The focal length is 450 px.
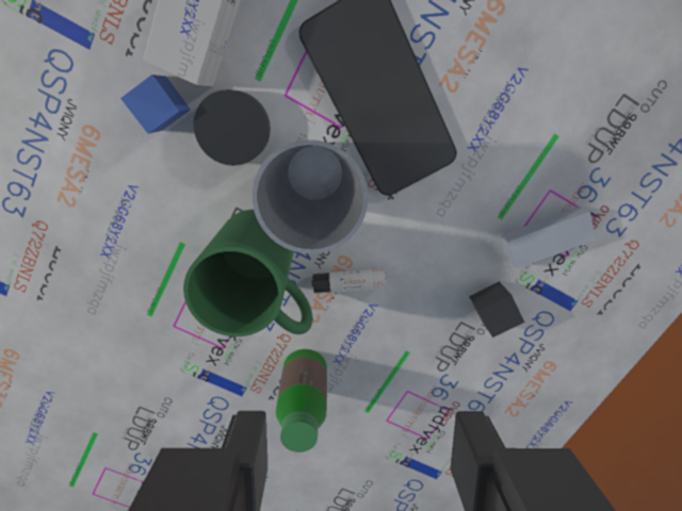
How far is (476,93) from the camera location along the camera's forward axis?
36.3cm

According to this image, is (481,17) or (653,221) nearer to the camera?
(481,17)

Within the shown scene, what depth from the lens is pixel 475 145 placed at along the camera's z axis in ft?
1.235

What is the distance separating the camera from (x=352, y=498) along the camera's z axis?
1.661 ft

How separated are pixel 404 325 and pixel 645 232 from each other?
23.4cm

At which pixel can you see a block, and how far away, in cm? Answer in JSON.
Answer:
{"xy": [497, 309], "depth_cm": 39.4}

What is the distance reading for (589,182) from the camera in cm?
39.0

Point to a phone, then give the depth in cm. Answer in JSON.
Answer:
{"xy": [378, 92], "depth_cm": 35.3}

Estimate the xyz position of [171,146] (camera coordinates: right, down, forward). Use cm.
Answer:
(-14.1, -9.1, 37.1)

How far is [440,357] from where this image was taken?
0.446m

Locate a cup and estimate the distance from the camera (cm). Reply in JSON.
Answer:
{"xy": [310, 196], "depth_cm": 38.4}

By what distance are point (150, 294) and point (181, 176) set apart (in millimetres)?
117

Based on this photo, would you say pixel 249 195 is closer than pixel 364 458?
Yes

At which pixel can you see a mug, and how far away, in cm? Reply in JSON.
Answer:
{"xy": [243, 281], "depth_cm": 39.7}

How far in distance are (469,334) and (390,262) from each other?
0.365 feet

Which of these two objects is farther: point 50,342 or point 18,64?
point 50,342

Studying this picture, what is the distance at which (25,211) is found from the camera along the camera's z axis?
386mm

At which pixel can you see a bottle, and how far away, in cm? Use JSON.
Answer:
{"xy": [302, 399], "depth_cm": 37.1}

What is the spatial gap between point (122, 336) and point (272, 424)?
0.573 feet

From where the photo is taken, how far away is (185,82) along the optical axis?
0.354 m

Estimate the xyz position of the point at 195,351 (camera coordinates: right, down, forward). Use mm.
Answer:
(-142, 94, 437)

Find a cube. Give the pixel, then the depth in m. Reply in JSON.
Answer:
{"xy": [156, 103], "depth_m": 0.331}

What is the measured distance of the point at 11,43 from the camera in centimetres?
34.2
